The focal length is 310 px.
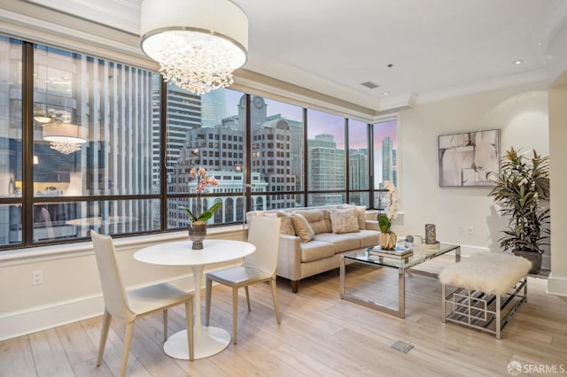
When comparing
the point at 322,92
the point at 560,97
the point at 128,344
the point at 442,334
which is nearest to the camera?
the point at 128,344

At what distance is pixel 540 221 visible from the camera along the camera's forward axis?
4.48 m

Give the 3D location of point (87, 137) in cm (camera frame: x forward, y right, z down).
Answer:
(312, -196, -51)

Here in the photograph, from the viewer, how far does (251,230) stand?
3.16 m

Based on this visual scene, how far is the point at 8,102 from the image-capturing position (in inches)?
106

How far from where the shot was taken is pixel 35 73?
2.82 meters

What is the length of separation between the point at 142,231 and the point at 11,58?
1.96 meters

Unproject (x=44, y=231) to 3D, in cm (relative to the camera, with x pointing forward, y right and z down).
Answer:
(290, -222, 40)

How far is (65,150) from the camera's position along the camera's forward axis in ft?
9.79

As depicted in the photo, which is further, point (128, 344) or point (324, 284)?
point (324, 284)

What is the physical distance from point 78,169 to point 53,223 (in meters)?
0.55

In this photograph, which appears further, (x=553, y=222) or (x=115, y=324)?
(x=553, y=222)

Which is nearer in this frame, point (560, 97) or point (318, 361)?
point (318, 361)

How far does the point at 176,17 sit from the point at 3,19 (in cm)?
168

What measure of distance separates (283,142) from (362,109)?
6.44 ft

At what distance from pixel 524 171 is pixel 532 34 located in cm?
191

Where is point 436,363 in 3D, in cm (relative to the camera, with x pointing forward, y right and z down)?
(218, 107, 122)

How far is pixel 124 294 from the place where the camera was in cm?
197

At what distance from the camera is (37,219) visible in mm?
2852

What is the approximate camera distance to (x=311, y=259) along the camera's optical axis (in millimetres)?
3732

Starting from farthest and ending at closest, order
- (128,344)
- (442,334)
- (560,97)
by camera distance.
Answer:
1. (560,97)
2. (442,334)
3. (128,344)

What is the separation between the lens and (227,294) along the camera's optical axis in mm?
3613

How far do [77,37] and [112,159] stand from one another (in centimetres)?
116
